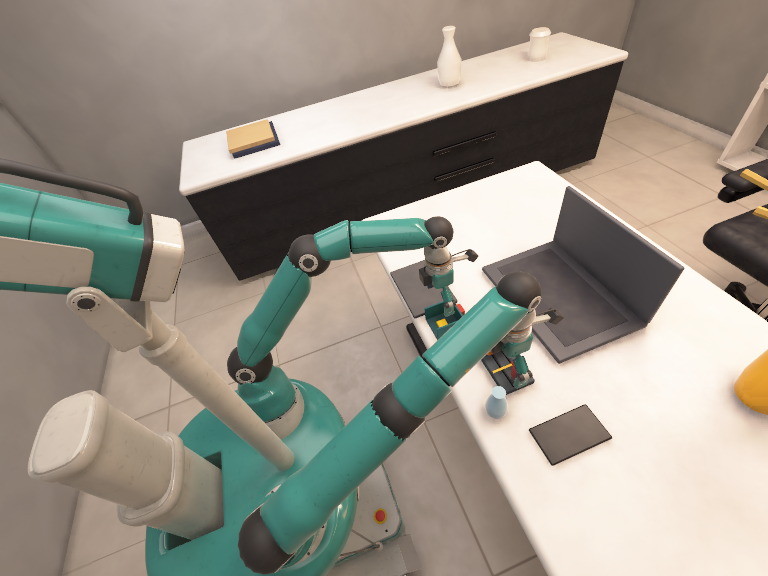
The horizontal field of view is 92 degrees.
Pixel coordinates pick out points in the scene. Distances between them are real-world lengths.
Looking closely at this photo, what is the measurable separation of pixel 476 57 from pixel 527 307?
8.630 feet

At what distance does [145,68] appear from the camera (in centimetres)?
223.7

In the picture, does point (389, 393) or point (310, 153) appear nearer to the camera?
point (389, 393)

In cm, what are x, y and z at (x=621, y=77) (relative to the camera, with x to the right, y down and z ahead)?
(215.0, -190.6, 333.6)

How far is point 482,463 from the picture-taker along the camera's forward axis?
1544 mm

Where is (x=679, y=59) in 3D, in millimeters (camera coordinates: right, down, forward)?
(2273, -1758, 2834)

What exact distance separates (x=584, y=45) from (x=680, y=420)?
2584 millimetres

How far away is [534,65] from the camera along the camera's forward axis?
234.7cm

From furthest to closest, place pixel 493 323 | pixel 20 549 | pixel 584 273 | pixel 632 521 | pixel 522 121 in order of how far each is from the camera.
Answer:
1. pixel 522 121
2. pixel 20 549
3. pixel 584 273
4. pixel 632 521
5. pixel 493 323

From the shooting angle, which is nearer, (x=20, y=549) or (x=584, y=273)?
(x=584, y=273)

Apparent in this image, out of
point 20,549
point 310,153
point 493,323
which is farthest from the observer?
point 310,153

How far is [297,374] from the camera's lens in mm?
1966

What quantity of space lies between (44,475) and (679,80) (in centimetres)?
412.7

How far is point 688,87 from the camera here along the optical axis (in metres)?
2.842

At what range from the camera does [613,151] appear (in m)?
2.926

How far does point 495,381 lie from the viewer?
96.9cm

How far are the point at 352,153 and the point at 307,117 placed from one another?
1.522 feet

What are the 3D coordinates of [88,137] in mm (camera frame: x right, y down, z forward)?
(-1901, -968, 2371)

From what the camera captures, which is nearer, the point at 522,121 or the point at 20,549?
the point at 20,549

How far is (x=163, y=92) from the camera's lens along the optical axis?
2.346m

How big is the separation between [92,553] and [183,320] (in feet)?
4.011

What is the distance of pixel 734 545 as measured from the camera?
27.24 inches

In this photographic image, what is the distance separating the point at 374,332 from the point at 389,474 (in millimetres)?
749
